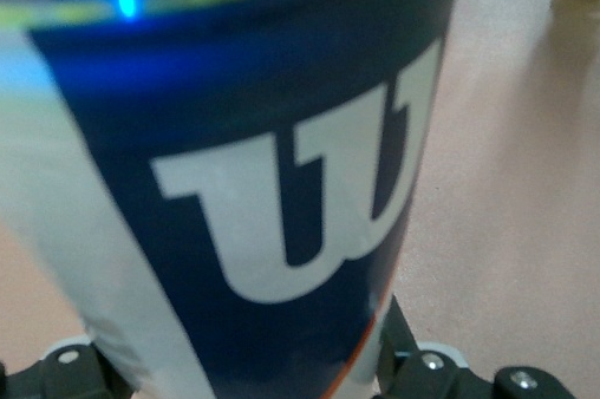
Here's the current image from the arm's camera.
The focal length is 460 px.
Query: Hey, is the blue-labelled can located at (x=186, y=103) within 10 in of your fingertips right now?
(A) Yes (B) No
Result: (A) Yes
